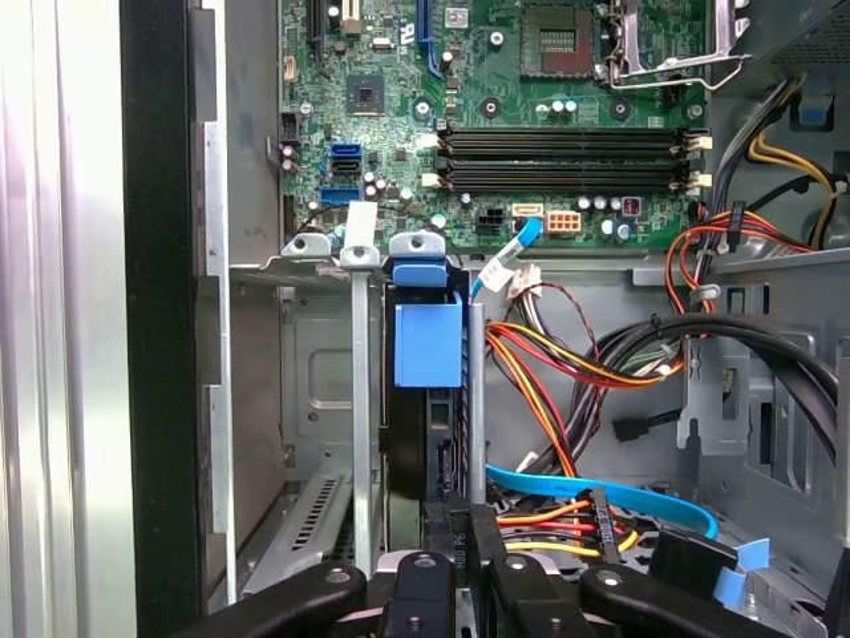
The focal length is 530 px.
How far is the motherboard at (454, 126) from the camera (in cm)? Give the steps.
Physical size ≈ 24.4 cm
Edge pixels: (280, 126), (701, 126)
Size in the image = 701 − 280 = 421 px
Distance from the camera = focal length × physical size ÷ size in the image = 530 × 24.4 ÷ 421 = 30.7 cm
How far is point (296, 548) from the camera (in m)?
0.22
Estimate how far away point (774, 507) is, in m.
0.25
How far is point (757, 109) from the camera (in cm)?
31.4
